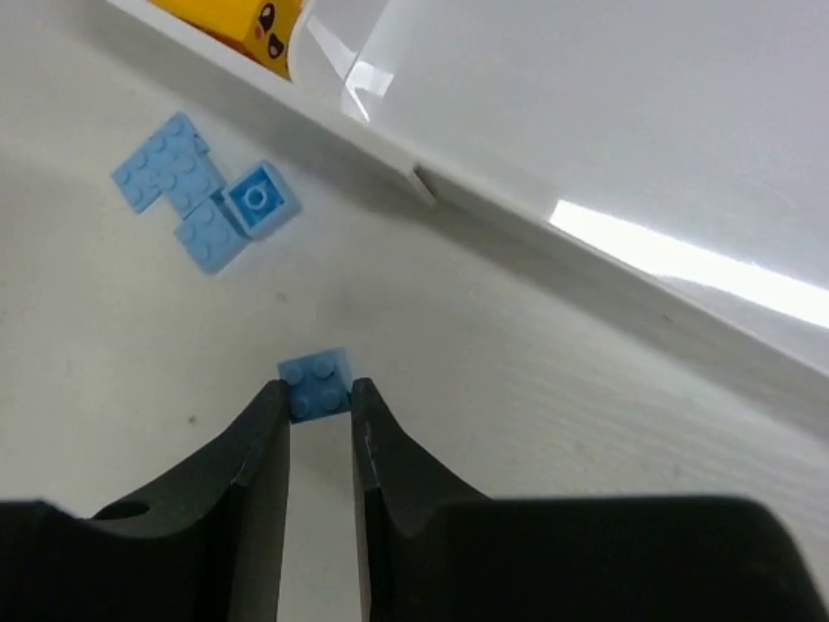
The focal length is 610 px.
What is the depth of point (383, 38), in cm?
17.0
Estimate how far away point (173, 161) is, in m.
0.186
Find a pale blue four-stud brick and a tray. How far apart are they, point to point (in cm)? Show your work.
Pale blue four-stud brick: pixel (316, 382), depth ≈ 14.9 cm
Tray: pixel (539, 97), depth ≈ 15.9 cm
Offset across the image ≈ 9.5 cm
Depth offset = 15.9 - 14.9 = 1.0 cm
Distance = √(offset across the image² + depth offset²) = √(9.5² + 1.0²) = 9.6 cm
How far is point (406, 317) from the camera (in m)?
0.172
